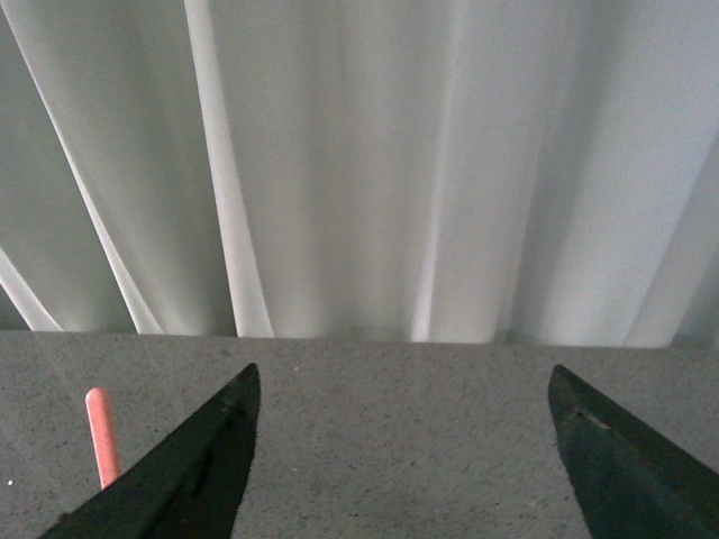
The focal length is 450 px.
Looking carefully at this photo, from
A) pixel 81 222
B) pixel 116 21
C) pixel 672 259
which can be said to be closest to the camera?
pixel 116 21

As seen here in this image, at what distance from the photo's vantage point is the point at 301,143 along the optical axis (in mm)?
378

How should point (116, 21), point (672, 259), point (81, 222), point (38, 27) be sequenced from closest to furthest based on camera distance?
point (38, 27) < point (116, 21) < point (672, 259) < point (81, 222)

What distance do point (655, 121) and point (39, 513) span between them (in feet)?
1.887

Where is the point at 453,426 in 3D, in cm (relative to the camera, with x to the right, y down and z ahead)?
(8.4, 13.6, 40.2)

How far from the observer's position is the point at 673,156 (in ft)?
1.143

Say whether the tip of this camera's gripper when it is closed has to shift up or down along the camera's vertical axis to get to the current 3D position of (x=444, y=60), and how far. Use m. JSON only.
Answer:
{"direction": "up", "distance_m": 0.178}

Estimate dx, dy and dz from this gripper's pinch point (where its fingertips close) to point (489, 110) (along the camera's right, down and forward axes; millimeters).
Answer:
(90, -148, 237)

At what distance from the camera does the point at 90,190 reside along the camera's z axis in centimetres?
39.0

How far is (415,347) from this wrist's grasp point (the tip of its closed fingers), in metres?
0.392

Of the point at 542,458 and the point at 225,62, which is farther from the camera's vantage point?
the point at 542,458

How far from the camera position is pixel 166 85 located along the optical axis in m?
0.384

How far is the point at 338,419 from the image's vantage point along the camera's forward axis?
0.414 meters

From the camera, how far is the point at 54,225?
459 mm

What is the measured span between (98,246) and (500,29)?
1.440ft

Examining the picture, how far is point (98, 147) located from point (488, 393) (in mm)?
411

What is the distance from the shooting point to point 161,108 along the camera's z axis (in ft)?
1.289

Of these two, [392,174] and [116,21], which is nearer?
[116,21]

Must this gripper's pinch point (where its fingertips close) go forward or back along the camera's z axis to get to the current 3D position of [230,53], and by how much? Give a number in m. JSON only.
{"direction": "forward", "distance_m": 0.215}

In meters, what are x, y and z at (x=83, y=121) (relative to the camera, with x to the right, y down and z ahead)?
(-0.221, -0.123, 0.354)

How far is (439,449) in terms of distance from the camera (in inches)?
15.07

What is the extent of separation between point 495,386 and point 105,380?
40.3cm

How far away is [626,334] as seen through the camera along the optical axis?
46.6cm

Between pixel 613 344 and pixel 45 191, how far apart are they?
23.83 inches

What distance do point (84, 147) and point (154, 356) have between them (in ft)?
0.765

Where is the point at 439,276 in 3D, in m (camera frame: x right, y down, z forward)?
(0.078, 0.001, 0.439)

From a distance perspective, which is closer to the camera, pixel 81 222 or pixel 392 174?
pixel 392 174
